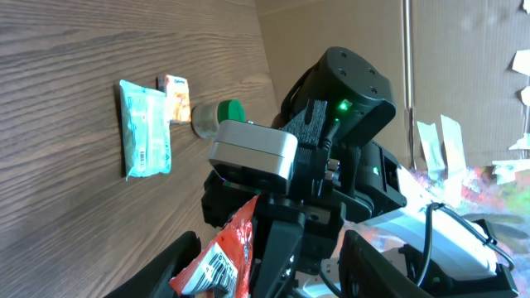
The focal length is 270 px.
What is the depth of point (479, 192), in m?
1.00
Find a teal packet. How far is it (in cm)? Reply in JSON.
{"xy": [144, 118], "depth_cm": 37.2}
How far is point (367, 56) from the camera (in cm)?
87.1
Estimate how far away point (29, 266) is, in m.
0.26
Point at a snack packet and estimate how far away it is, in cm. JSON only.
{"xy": [216, 272], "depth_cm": 8.6}
